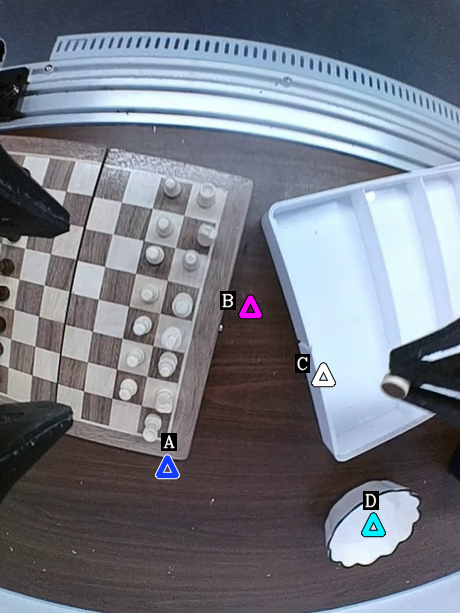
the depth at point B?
13.1 in
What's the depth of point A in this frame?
13.4 in
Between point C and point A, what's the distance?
7.9 in
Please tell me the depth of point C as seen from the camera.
13.6 in
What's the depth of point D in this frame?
14.6 in
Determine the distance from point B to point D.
14.1 in
